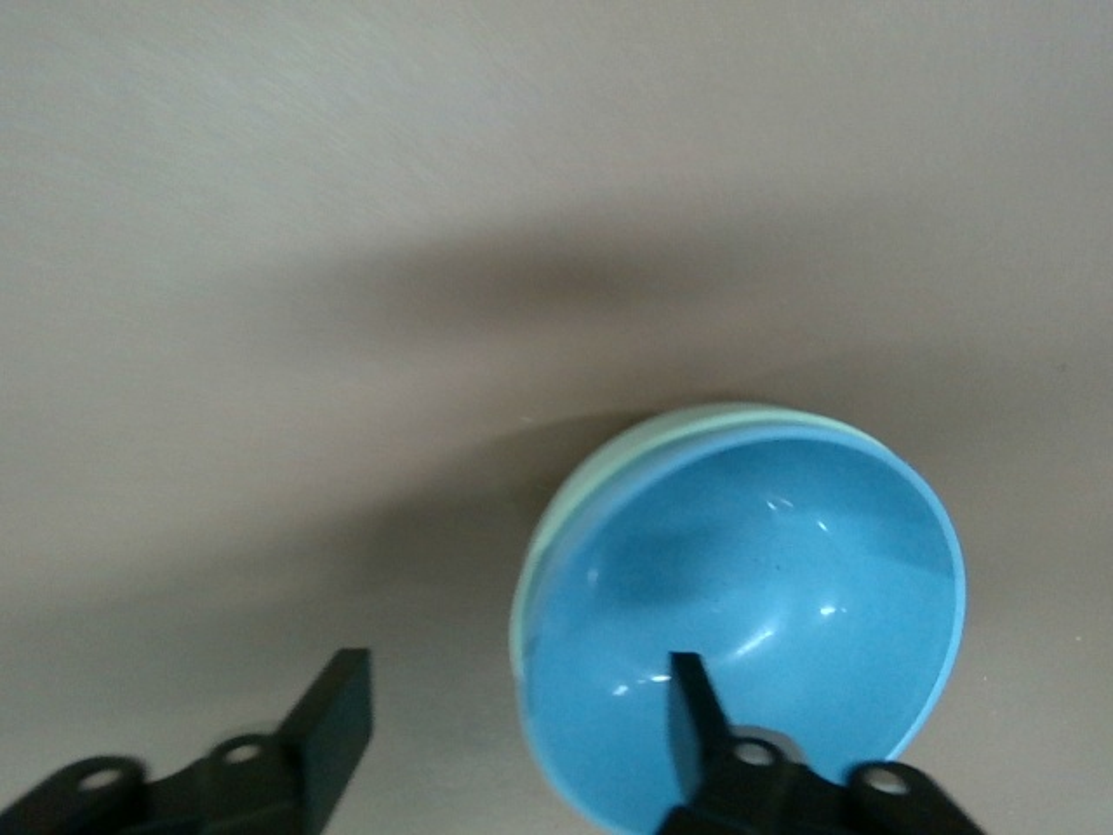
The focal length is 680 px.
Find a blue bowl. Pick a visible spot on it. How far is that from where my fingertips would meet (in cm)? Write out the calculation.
Where the fingertips would meet: at (519, 679), depth: about 16.4 cm
Blue bowl: at (766, 609), depth: about 24.2 cm
Ahead = object depth - fingertip depth = 24.2 - 16.4 = 7.8 cm
Right of the fingertips: about 8.4 cm
Down from the fingertips: about 0.4 cm
Distance = sqrt(ahead^2 + right^2 + down^2) = sqrt(7.8^2 + 8.4^2 + 0.4^2) = 11.5 cm
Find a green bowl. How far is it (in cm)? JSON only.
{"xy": [527, 580], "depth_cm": 20.1}
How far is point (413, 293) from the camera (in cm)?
21.1
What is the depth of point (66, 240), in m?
0.191
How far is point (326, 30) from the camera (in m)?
0.184
